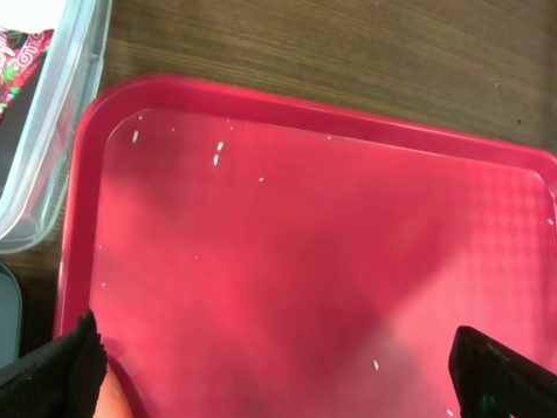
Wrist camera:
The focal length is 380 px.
### You're trying to reach the red tray at (298,232). Move left or right?
A. right
B. left
A

### Depth to the red tray at (298,232), please.
A. 6.6 in
B. 14.8 in
C. 9.8 in
C

